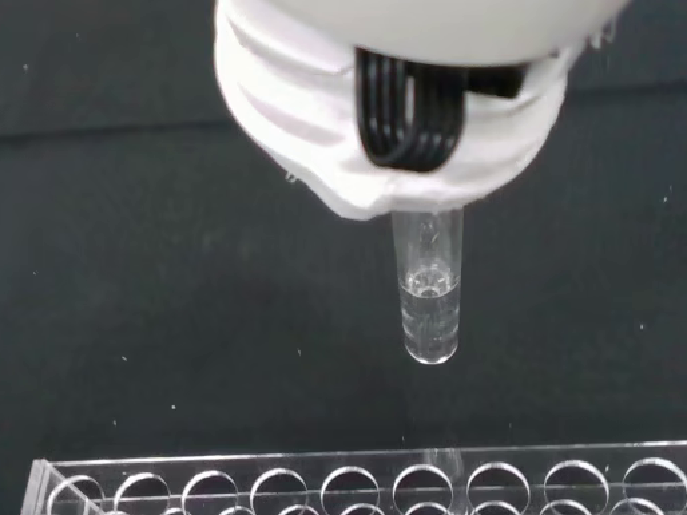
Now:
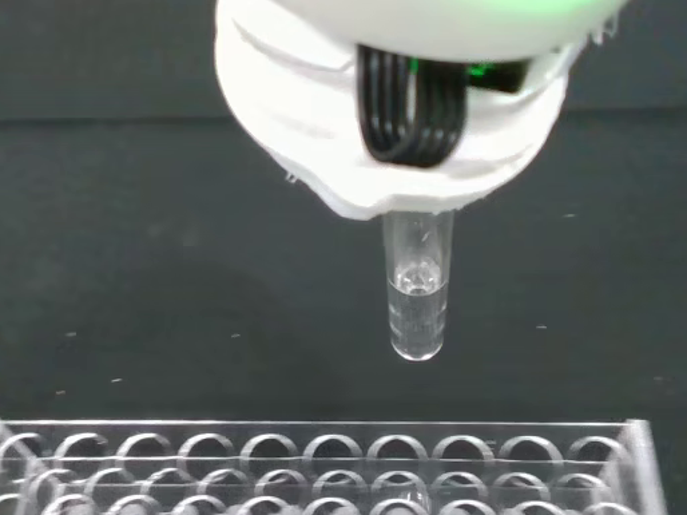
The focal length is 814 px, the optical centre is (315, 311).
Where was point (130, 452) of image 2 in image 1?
[191, 491]
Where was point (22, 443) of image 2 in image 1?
[75, 486]
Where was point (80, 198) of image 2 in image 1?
[127, 210]
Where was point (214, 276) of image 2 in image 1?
[273, 290]
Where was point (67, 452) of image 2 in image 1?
[124, 494]
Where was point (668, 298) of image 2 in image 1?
out of view
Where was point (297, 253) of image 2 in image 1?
[362, 262]
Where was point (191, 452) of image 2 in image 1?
[258, 488]
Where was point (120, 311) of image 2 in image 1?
[174, 331]
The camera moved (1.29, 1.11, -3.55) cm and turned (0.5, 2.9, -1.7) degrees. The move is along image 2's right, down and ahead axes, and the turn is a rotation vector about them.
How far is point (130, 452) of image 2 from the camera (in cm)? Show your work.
In image 1: (191, 491)
Lens distortion: small
With the camera's turn undone = (191, 491) rotated by (-0.5, -2.9, 1.7) degrees = (143, 496)
Parallax in y = 496 - 452 = 44 px
Pixels from centre = 496 - 311 = 185 px
Depth = (focal length * move down - pixels from centre * move ahead) / parallax = (814 * 1.11 - 185 * (-3.55)) / 44 = (903.54 - (-656.75)) / 44 = 1560.29 / 44 = 35.5 cm
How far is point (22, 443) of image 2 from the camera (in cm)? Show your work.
In image 1: (75, 486)
Lens distortion: small
With the camera's turn undone = (75, 486) rotated by (-0.5, -2.9, 1.7) degrees = (24, 488)
Parallax in y = 488 - 443 = 45 px
Pixels from centre = 488 - 311 = 177 px
Depth = (focal length * move down - pixels from centre * move ahead) / parallax = (814 * 1.11 - 177 * (-3.55)) / 45 = (903.54 - (-628.35)) / 45 = 1531.89 / 45 = 34.0 cm
